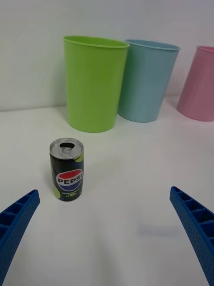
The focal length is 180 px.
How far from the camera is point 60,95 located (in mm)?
584

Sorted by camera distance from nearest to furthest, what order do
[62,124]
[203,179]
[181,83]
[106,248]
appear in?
[106,248] < [203,179] < [62,124] < [181,83]

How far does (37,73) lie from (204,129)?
0.560m

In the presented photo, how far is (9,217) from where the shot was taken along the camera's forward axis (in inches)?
4.50

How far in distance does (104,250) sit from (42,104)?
480 millimetres

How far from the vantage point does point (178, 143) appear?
497 millimetres

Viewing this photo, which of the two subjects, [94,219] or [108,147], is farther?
[108,147]

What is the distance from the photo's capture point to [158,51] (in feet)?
1.460

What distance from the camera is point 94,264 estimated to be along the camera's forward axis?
232 mm

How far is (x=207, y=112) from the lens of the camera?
0.609m

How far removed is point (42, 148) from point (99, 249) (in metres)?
0.262

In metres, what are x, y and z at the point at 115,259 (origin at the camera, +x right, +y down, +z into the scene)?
(0.013, 0.159, 0.240)

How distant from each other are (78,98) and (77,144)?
197 mm

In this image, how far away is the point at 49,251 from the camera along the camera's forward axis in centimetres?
24.0

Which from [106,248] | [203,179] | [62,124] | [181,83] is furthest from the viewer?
[181,83]

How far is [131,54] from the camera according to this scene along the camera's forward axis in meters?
0.477

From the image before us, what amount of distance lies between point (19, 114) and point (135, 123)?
1.191ft

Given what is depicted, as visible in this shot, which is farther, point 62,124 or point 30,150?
point 62,124

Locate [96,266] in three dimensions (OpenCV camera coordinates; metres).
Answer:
(-0.012, 0.163, 0.232)

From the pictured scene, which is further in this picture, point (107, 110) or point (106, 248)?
point (107, 110)

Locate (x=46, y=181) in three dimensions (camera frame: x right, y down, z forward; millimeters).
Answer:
(-115, 73, 339)

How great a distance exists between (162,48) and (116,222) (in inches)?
16.57

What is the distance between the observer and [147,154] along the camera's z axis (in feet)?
1.440
